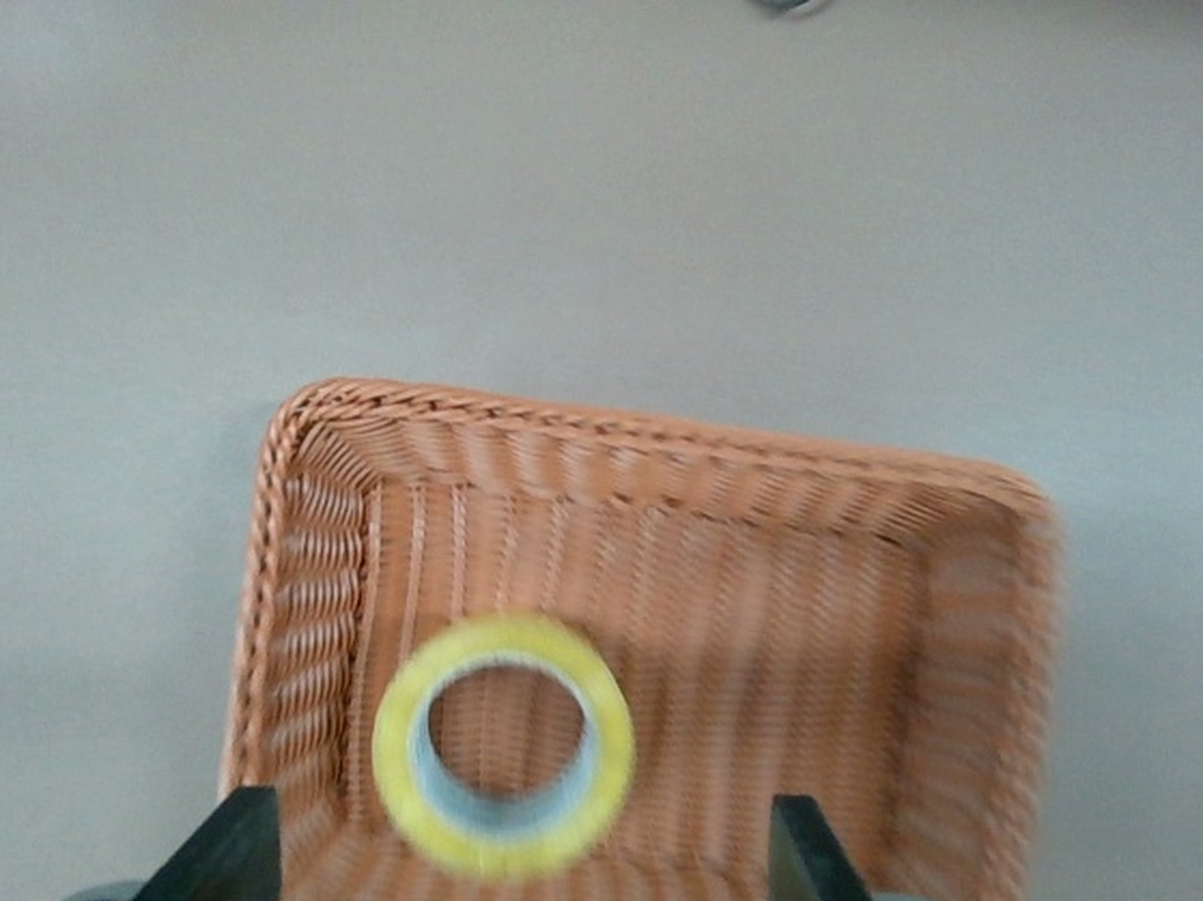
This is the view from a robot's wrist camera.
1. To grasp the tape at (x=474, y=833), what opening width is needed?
Approximately 11.4 cm.
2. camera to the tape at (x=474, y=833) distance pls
Roughly 36.7 cm from the viewpoint.
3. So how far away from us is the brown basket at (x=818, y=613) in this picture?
I'd estimate 41.5 cm.
